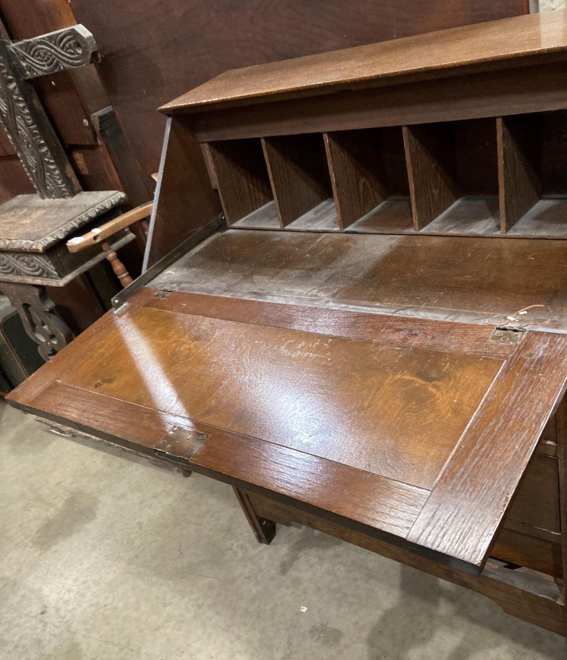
Q: Need the wooden divider @ <519, 166>'s length. Roughly is fine. Tell me briefly.
A: Roughly 0.2 meters at its longest.
Q: width check, the metal bracket @ <164, 264> vs 0.041 meters: is it wider
Write 1 for yes and 0 for no.
A: 0
Q: Depth to the chair arm, please. Roughly is fine. Tell me briefly.
A: Approximately 1.8 meters.
Q: Estimate how far from the lens the wooden divider @ <519, 166> is. Roughly is fine. Tell me briefly.
A: Approximately 1.3 meters.
